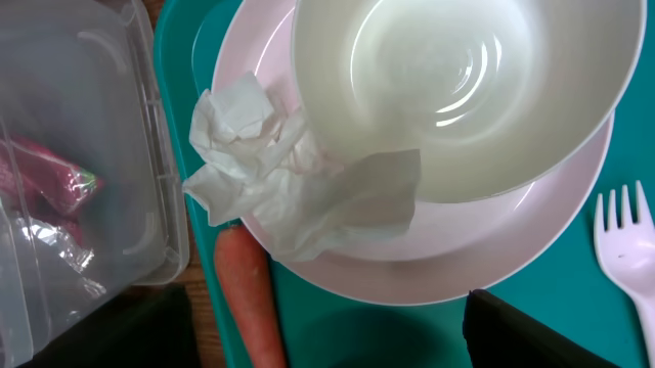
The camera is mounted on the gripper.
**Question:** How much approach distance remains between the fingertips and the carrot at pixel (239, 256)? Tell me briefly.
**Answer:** Approximately 8.0 cm.

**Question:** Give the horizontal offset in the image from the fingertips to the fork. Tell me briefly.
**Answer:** It comes to 14.0 cm to the right.

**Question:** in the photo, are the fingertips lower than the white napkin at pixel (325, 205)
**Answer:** Yes.

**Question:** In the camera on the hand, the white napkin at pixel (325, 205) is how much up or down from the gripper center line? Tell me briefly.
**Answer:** Move 0.7 cm up.

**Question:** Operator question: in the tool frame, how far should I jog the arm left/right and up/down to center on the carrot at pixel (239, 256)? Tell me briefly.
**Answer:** Move 4.9 cm to the left and 4.6 cm down.

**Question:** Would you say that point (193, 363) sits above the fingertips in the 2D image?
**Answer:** No.

